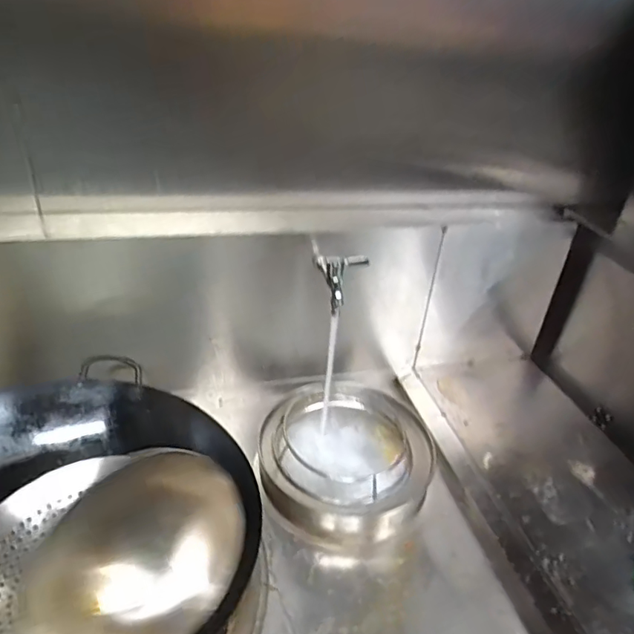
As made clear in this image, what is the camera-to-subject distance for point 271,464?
873 millimetres

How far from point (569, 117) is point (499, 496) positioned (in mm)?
894

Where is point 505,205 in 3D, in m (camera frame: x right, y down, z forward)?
(0.413, -0.244, 1.122)

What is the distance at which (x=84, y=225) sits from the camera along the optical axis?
34.68 inches

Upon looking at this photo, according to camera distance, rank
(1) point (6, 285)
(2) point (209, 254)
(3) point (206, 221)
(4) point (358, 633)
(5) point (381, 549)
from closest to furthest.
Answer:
(4) point (358, 633) < (5) point (381, 549) < (3) point (206, 221) < (2) point (209, 254) < (1) point (6, 285)

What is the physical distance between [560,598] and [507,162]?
1.106 m

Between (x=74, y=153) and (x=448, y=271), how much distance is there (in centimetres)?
72.0

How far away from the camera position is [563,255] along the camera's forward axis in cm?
108.0

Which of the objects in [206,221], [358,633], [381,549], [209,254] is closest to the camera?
[358,633]

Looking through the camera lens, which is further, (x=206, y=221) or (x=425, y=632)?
(x=206, y=221)

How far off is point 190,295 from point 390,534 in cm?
65.2

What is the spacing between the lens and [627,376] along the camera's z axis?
3.437 ft

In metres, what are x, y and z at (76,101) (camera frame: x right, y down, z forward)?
(-0.377, -0.338, 0.803)

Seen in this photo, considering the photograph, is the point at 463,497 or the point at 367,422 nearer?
the point at 463,497

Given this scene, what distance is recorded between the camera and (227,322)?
1.164m

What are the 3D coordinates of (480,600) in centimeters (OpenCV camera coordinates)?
(24.7, 42.7, 77.5)

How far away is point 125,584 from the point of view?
0.345 metres

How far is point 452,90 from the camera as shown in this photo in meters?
1.534

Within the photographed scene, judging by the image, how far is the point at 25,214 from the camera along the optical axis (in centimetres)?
88.1

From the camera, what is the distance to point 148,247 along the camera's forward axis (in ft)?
3.703

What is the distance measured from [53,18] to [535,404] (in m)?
1.096

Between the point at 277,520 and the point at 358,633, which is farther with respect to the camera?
the point at 277,520

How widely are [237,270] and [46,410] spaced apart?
1.595 ft
